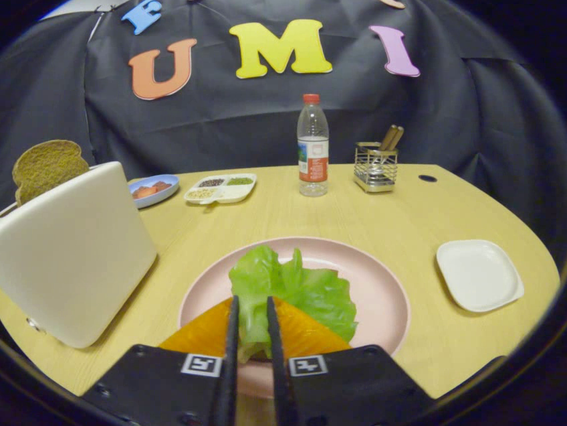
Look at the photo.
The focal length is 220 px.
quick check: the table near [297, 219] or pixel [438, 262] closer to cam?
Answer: Pixel [438, 262].
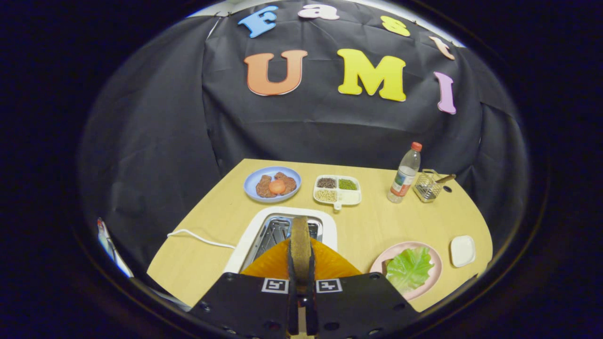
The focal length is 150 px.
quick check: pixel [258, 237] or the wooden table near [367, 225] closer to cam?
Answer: Pixel [258, 237].
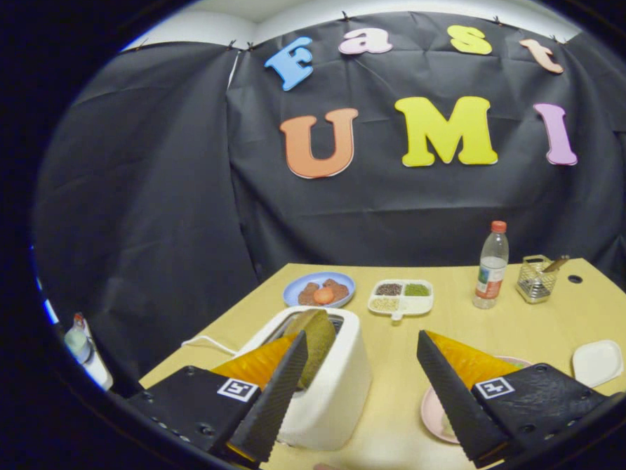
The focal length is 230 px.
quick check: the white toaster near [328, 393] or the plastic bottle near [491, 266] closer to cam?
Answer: The white toaster.
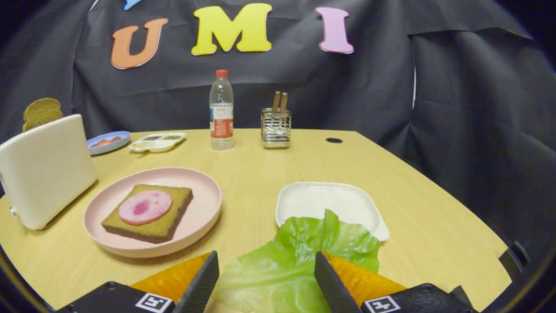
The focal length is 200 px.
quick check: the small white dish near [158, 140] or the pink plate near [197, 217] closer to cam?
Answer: The pink plate.
